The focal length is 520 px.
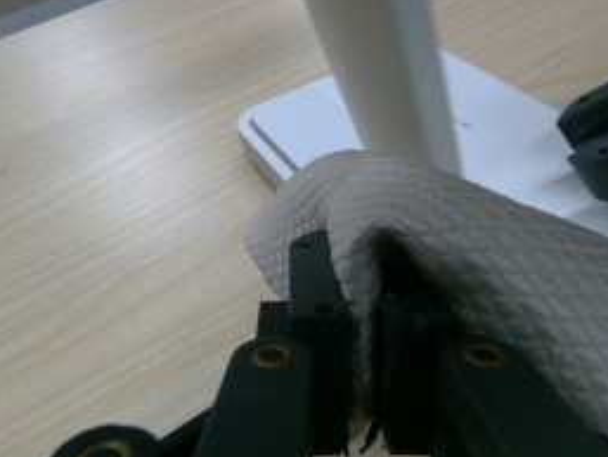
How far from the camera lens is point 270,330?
84 mm

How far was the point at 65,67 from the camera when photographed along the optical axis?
1.211 feet

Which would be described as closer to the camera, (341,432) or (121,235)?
(341,432)

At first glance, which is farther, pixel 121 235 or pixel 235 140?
pixel 235 140

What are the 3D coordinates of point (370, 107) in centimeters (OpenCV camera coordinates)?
(1.4, -2.6, 11.3)

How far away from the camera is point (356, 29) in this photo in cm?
10.6

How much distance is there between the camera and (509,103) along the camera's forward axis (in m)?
0.235

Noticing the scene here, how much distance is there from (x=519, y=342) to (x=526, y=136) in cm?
16.2

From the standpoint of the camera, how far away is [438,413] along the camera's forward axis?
0.077 metres

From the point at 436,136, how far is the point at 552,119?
150 mm

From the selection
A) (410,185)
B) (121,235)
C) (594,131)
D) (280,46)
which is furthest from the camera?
(280,46)

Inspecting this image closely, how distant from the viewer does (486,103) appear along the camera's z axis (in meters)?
0.237

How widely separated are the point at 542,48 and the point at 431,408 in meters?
0.268

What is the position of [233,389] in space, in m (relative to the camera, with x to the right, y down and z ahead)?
(-0.009, 0.020, 0.063)

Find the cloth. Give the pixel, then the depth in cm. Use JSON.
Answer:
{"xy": [514, 273], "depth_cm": 8.1}

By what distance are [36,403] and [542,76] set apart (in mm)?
275

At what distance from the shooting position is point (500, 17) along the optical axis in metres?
0.316

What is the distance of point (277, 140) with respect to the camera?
0.229m
